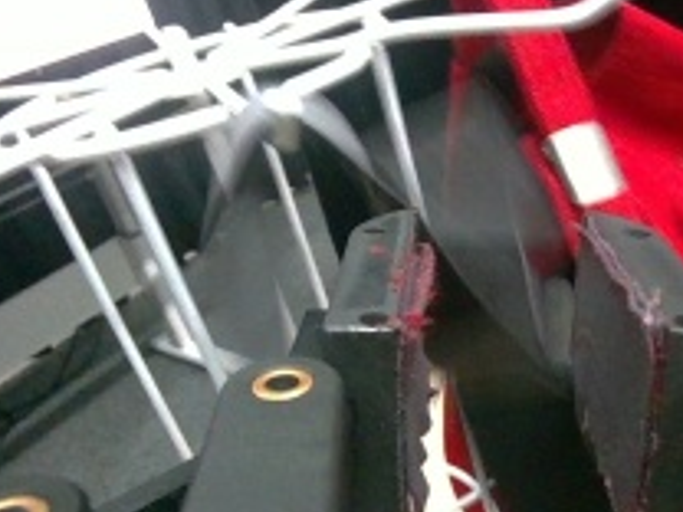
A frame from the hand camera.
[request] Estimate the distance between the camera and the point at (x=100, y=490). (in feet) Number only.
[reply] 6
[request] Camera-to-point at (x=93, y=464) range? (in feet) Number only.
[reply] 6
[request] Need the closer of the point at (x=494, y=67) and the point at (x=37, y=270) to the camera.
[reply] point at (x=494, y=67)
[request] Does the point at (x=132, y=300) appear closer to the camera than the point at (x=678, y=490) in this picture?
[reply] no
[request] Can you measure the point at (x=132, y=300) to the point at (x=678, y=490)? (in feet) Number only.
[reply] 8
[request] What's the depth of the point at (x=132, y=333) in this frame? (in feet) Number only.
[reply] 8
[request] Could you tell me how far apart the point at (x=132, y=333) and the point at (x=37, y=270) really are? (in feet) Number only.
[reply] 1
